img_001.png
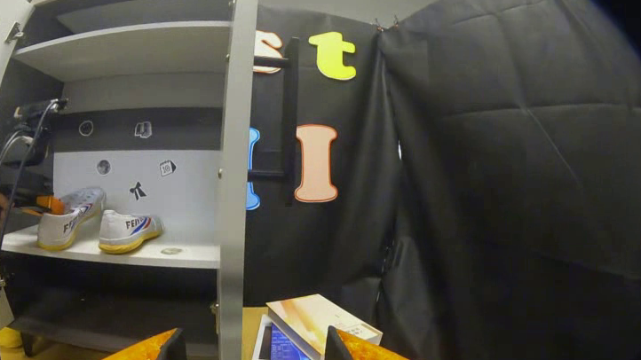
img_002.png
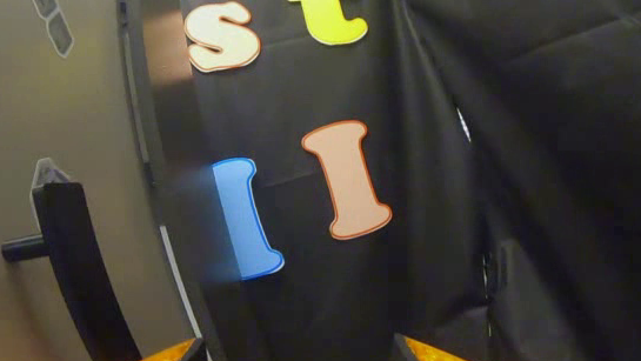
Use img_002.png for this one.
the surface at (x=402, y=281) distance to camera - 38.1in
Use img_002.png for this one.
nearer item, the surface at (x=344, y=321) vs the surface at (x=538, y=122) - The surface at (x=538, y=122)
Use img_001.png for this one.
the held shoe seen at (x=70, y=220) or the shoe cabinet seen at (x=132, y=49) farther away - The shoe cabinet
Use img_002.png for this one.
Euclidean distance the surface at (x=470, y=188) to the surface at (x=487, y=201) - 2.5in
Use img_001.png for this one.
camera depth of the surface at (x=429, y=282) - 37.1in
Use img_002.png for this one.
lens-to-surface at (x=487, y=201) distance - 37.3in
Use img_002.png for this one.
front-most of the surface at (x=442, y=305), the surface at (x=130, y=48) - The surface at (x=130, y=48)
